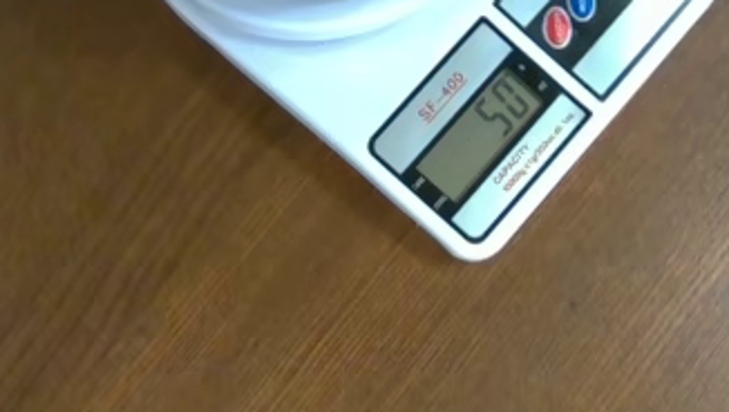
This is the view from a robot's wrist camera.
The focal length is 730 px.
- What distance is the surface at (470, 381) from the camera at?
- approx. 274 millimetres
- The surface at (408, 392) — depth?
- approx. 274 millimetres
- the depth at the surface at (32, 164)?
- approx. 301 millimetres
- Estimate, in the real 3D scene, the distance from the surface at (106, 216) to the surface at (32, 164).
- approx. 39 millimetres
